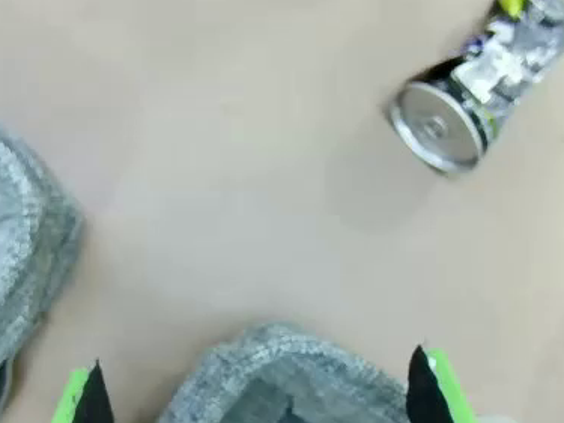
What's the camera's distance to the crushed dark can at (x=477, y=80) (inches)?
About 9.4 inches.
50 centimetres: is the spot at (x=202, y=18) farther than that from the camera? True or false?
False.
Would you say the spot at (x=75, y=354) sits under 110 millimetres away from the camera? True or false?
False.
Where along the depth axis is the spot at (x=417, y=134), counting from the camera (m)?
About 0.273 metres.
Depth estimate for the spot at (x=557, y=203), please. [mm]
About 293 millimetres.
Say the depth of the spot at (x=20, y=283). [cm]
About 16.5 centimetres.
